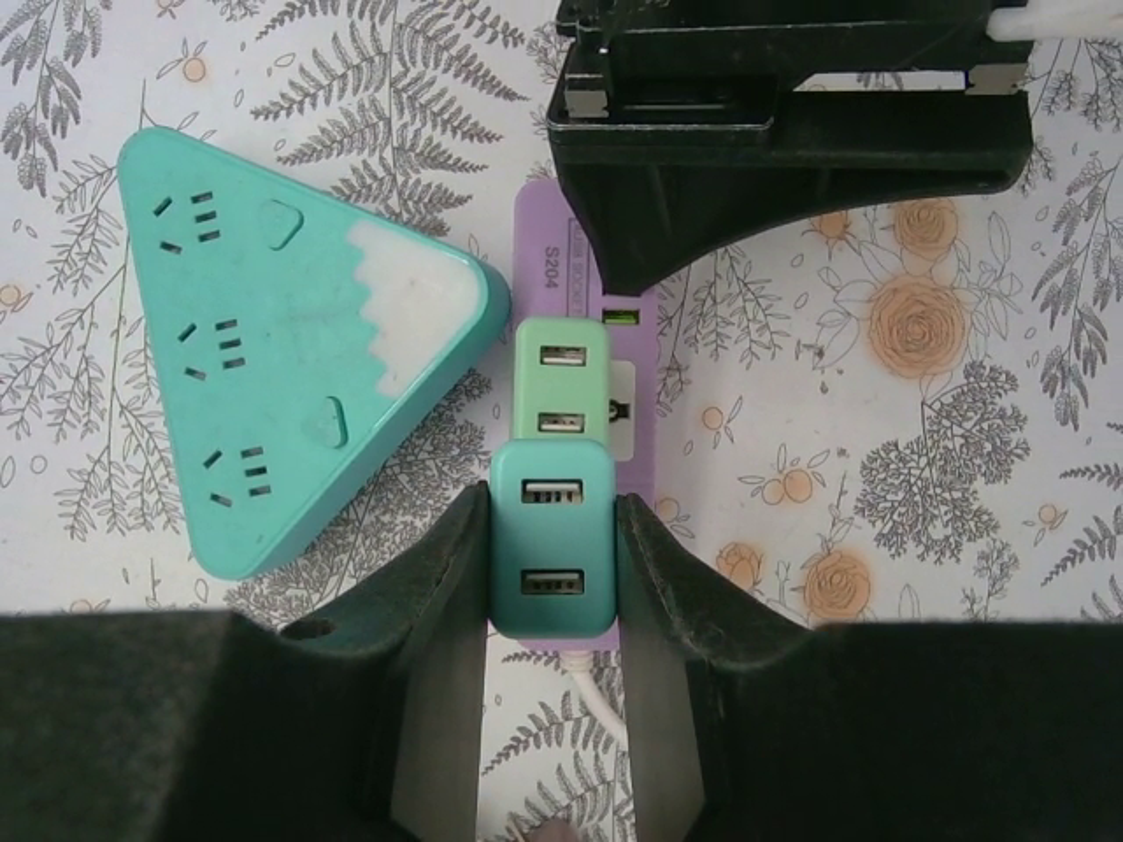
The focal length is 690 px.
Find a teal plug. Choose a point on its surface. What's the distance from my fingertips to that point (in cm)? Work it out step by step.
Where the fingertips would meet: at (556, 507), depth ~ 14.9 cm
Teal plug: at (551, 486), depth ~ 13.8 cm
Forward = object depth - fingertip depth = 13.8 - 14.9 = -1.1 cm
Right of the fingertips ~ -0.1 cm
Down from the fingertips ~ -0.6 cm
Straight-line distance = sqrt(forward**2 + right**2 + down**2) = sqrt((-1.1)**2 + (-0.1)**2 + (-0.6)**2) = 1.3 cm
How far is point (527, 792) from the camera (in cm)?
25.9
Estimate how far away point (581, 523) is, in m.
0.137
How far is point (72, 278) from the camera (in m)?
0.252
